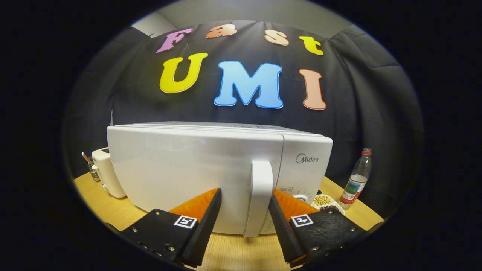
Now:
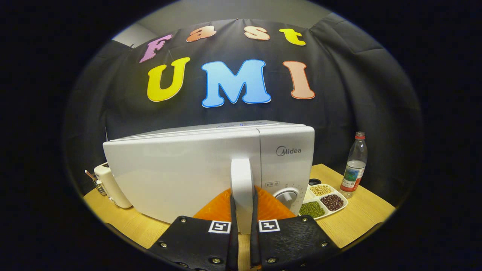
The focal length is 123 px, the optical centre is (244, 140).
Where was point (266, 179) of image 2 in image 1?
[281, 184]
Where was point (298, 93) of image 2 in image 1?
[310, 102]
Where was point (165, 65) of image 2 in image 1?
[181, 58]
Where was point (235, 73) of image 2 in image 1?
[250, 75]
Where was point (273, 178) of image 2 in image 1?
[288, 184]
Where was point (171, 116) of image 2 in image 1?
[180, 109]
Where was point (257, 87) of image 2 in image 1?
[270, 92]
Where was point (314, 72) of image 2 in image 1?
[328, 83]
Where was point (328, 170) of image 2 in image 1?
[329, 182]
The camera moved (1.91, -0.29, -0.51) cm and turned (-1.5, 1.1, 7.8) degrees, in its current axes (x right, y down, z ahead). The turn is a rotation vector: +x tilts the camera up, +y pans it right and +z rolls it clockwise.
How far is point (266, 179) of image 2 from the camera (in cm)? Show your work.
Match in image 1: (281, 184)
Lens distortion: too large to triangulate
Depth by eye ≈ 14.2 cm
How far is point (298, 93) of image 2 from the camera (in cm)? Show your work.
Match in image 1: (310, 102)
Lens distortion: too large to triangulate
Depth by eye ≈ 58.3 cm
